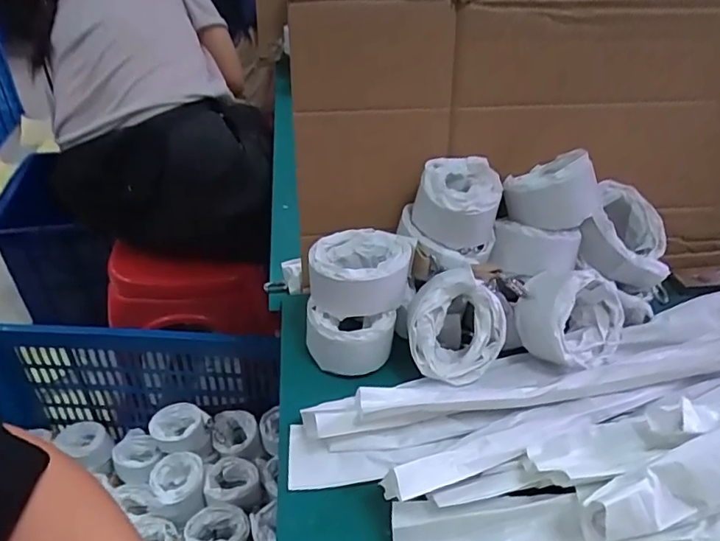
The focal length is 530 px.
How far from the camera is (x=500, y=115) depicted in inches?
22.88

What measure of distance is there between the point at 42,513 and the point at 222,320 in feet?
2.592

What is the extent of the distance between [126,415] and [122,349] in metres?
0.199

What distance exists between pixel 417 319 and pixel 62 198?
3.442ft

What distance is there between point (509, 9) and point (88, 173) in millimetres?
889

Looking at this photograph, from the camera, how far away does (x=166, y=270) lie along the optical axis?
41.24 inches

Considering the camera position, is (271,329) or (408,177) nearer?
(408,177)

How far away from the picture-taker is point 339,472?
1.406 feet

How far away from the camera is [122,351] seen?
103.7 cm

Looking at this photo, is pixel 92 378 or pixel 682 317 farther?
pixel 92 378

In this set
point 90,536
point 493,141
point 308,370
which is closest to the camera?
point 90,536

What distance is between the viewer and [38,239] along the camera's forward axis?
1367 mm

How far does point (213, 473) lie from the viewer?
1011mm

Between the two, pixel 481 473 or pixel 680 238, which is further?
pixel 680 238

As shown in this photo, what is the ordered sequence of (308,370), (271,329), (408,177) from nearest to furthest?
(308,370) → (408,177) → (271,329)

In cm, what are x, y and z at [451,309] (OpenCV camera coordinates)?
(9.0, 3.9, 52.1)

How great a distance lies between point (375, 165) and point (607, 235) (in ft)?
0.998

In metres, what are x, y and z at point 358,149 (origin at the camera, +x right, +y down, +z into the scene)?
(-0.001, -0.151, 0.657)

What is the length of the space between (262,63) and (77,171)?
0.571 metres

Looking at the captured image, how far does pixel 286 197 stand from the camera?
76.8 centimetres

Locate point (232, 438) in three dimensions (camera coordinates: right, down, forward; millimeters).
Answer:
(-259, 340, 1073)

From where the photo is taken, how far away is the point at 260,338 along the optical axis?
981 mm

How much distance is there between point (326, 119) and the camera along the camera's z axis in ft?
1.870
